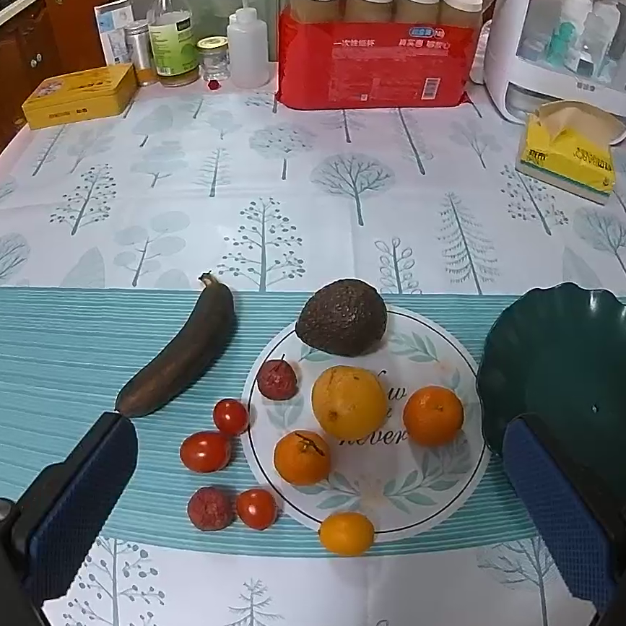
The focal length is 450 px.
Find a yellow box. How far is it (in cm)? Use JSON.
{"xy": [87, 94], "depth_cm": 56.4}
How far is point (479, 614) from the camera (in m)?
0.236
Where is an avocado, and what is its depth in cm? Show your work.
Pixel: (344, 315)
Endpoints: (306, 304), (385, 330)
Size in the image = √((385 − 306)² + (330 − 304)²) = 83 px
Physical size ≈ 6.4 cm
Distance = focal length × physical size ÷ size in the image = 450 × 6.4 ÷ 83 = 34.7 cm
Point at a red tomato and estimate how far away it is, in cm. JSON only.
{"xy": [203, 453], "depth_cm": 28.7}
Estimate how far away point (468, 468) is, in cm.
30.6
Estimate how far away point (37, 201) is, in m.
0.478
